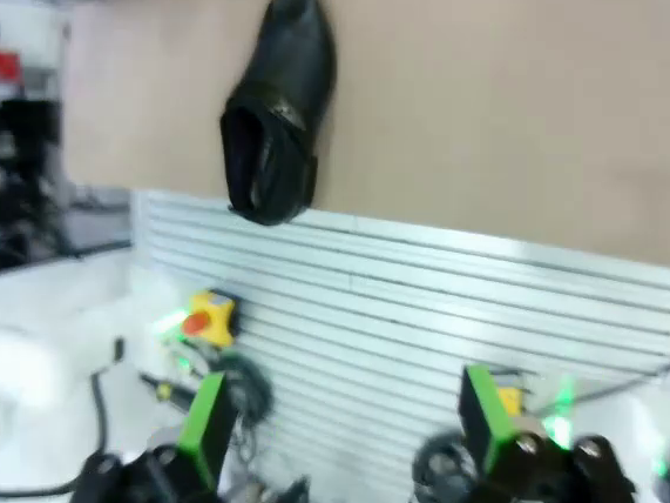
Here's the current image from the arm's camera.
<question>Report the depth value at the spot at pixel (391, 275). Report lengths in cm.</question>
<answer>60.5 centimeters.</answer>
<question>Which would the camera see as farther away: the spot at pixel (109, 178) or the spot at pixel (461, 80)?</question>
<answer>The spot at pixel (109, 178).</answer>
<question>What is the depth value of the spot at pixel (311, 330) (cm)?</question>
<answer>68.9 centimeters.</answer>
